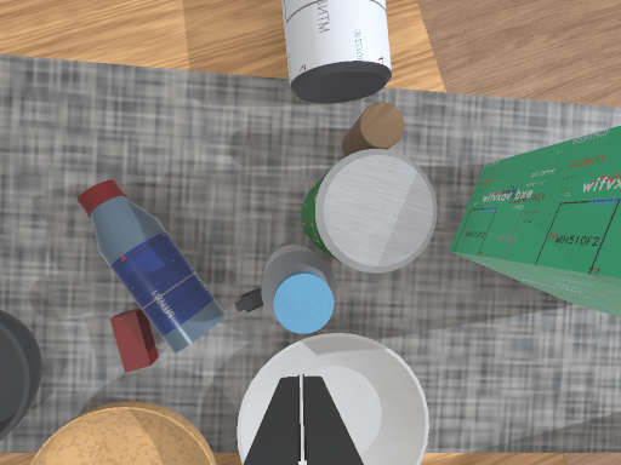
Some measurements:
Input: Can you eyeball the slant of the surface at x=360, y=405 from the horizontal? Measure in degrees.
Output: 0°
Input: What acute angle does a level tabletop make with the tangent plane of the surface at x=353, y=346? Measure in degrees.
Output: 36°
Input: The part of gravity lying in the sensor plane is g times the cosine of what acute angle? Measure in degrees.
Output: 85°
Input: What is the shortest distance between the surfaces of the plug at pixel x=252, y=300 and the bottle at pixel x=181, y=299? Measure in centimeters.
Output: 1.1 cm
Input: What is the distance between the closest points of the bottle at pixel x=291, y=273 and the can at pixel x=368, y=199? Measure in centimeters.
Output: 0.5 cm
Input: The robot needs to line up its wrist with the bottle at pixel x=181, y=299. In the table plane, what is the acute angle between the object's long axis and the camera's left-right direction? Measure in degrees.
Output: 55°
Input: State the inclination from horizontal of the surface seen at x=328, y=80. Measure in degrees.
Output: 90°
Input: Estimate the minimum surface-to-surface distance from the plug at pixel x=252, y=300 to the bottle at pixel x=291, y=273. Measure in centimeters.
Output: 0.6 cm
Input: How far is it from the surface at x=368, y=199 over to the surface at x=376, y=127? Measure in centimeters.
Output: 7.5 cm
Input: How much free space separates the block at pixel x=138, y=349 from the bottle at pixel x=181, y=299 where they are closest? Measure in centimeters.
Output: 0.8 cm
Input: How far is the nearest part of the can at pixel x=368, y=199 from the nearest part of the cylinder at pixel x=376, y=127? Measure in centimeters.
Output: 1.2 cm
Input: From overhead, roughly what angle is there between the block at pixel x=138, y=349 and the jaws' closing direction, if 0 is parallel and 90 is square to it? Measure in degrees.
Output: 77°
